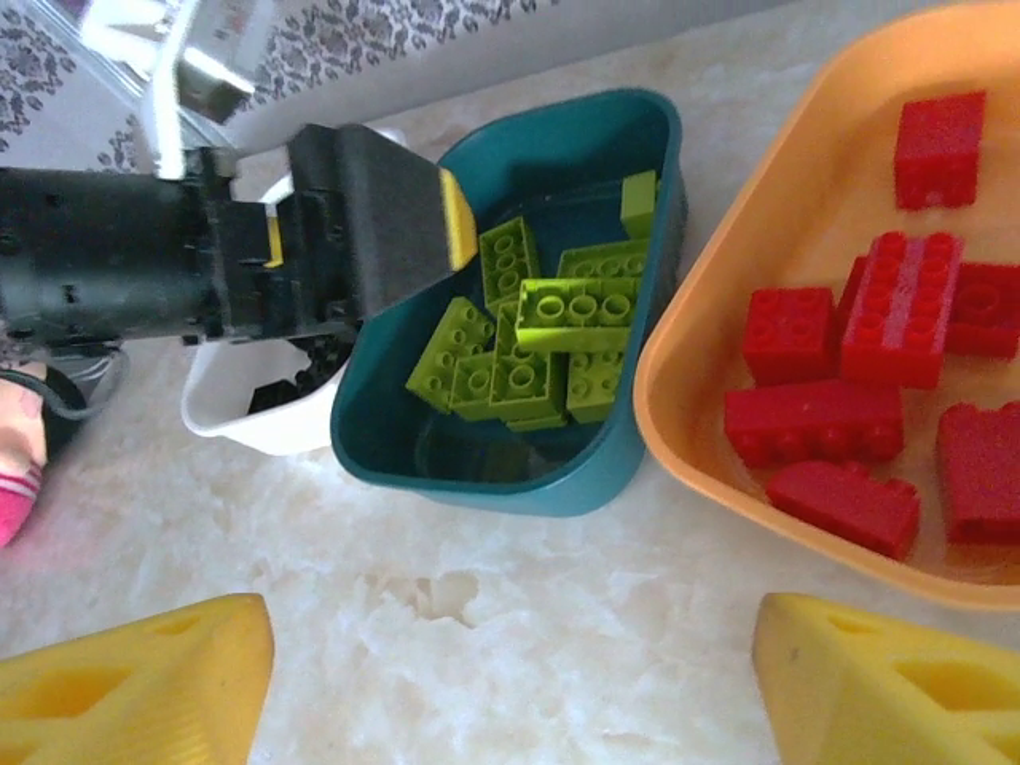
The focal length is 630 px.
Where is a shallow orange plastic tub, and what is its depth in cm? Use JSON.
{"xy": [816, 200], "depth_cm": 30.8}
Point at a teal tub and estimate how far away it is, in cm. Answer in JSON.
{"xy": [550, 166], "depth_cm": 40.5}
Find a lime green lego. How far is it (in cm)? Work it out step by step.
Pixel: (462, 335)
Edge pixels: (426, 399), (477, 307)
Size in the image = √((477 - 426)² + (399 - 307)²) = 105 px
True size ≈ 6.1 cm
Depth = focal length · true size / size in the image = 630 · 6.1 / 105 = 36.6 cm
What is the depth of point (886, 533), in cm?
21.1
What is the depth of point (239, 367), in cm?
46.0
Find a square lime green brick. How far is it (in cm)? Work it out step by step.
Pixel: (639, 187)
Edge pixels: (636, 238), (640, 173)
Size in the image = √((640 - 636)² + (238 - 173)²) = 65 px
True size ≈ 3.8 cm
Depth = focal length · true size / size in the image = 630 · 3.8 / 65 = 36.8 cm
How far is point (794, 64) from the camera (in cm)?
39.0
